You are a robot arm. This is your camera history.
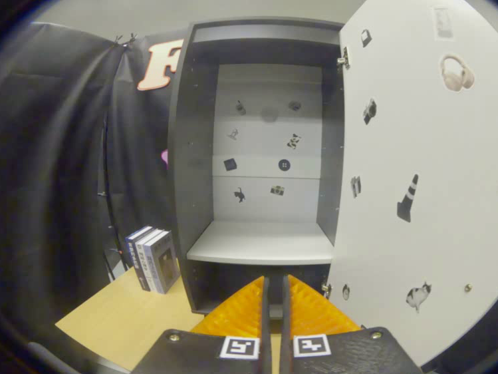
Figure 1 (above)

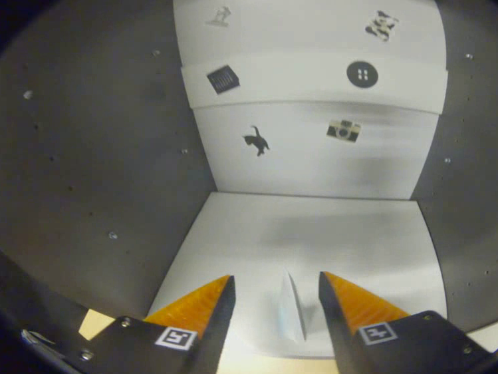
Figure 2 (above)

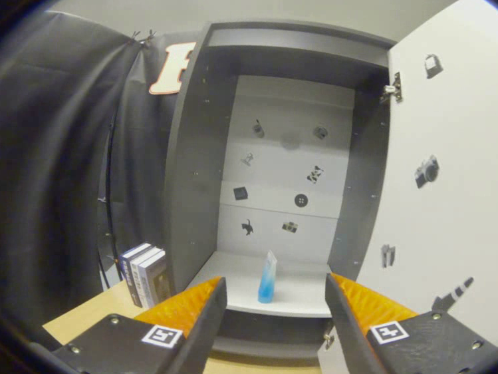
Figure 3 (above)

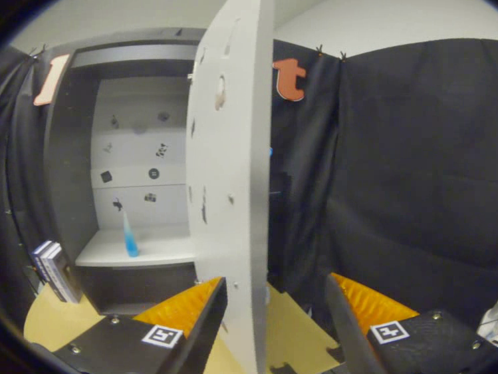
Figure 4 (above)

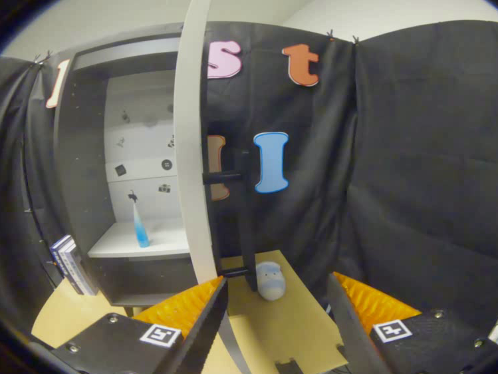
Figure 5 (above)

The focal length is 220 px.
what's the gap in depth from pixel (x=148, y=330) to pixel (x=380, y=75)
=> 58.0 cm.
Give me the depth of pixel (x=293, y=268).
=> 105.6 cm.
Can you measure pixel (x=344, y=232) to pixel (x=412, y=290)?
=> 50.1 cm.
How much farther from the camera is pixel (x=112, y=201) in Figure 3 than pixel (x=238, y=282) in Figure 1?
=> 24.2 cm.
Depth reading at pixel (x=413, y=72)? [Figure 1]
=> 15.3 cm.
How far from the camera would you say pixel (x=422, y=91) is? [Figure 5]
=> 50.3 cm.
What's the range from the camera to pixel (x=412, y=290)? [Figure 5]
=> 62.0 cm.
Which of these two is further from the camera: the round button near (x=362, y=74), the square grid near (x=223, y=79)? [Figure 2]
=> The square grid.
